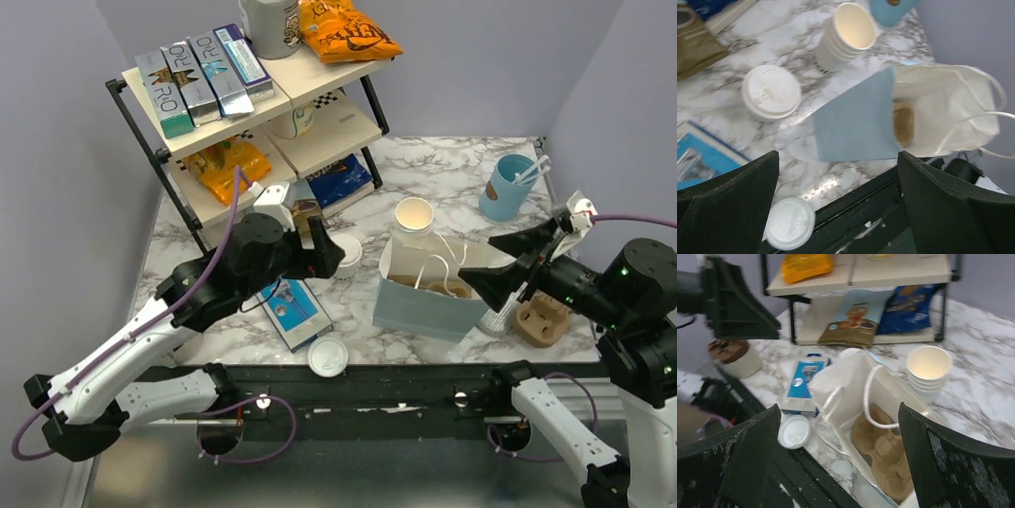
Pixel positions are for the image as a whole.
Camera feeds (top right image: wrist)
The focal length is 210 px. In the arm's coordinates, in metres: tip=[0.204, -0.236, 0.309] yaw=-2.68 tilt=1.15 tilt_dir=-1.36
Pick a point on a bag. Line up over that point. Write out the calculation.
Bag: at (856, 121)
Where the gripper would land: (771, 167)
Gap right in the picture: about 0.093 m
Gap up in the picture: about 0.064 m
Picture right, in the arm's axes = (cos(yaw), sin(yaw)) = (cos(-2.68), sin(-2.68)) = (-0.895, -0.445)
Picture up, in the arm's axes = (-sin(yaw), cos(yaw)) = (0.445, -0.895)
Move = gap right * picture right + gap up * picture up = 0.093 * (-0.895, -0.445) + 0.064 * (0.445, -0.895) = (-0.055, -0.099) m
Goal = tip + move = (0.204, -0.236) + (-0.055, -0.099) = (0.149, -0.335) m
Length of the move = sqrt((-0.055)^2 + (-0.099)^2) = 0.113 m
Lined up to begin with (within 0.02 m)? 0.113 >= 0.02, so no
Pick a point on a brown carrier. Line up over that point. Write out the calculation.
Brown carrier: at (904, 124)
Where the gripper would land: (771, 167)
Gap right in the picture: about 0.264 m
Gap up in the picture: about 0.095 m
Picture right, in the arm's axes = (cos(yaw), sin(yaw)) = (cos(-2.68), sin(-2.68)) = (-0.895, -0.445)
Picture up, in the arm's axes = (-sin(yaw), cos(yaw)) = (0.445, -0.895)
Move = gap right * picture right + gap up * picture up = 0.264 * (-0.895, -0.445) + 0.095 * (0.445, -0.895) = (-0.194, -0.203) m
Goal = tip + move = (0.204, -0.236) + (-0.194, -0.203) = (0.010, -0.439) m
Length of the move = sqrt((-0.194)^2 + (-0.203)^2) = 0.281 m
Lined up to begin with (within 0.02 m)? 0.281 >= 0.02, so no
